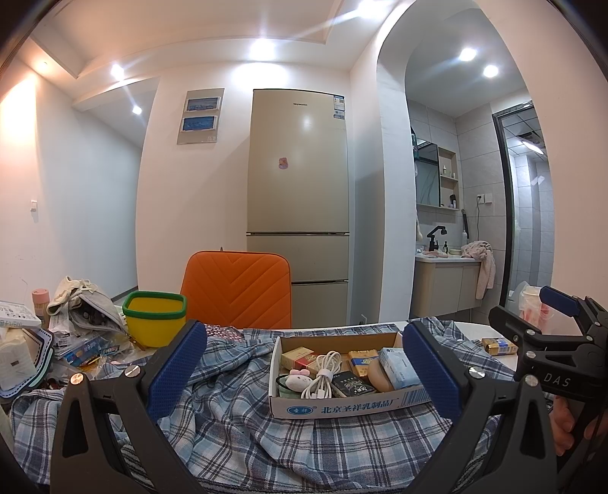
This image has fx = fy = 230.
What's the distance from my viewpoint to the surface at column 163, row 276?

Along the camera's viewing axis, the surface at column 163, row 276 is 1.51 m out.

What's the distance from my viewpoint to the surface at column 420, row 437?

Along the camera's viewing axis, the surface at column 420, row 437 is 0.19 m out.

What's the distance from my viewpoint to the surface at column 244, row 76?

Along the camera's viewing axis, the surface at column 244, row 76 is 1.46 m out.

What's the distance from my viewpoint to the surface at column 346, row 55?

Along the camera's viewing axis, the surface at column 346, row 55 is 1.37 m out.

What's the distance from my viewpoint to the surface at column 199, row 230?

Along the camera's viewing axis, the surface at column 199, row 230 is 1.53 m out.

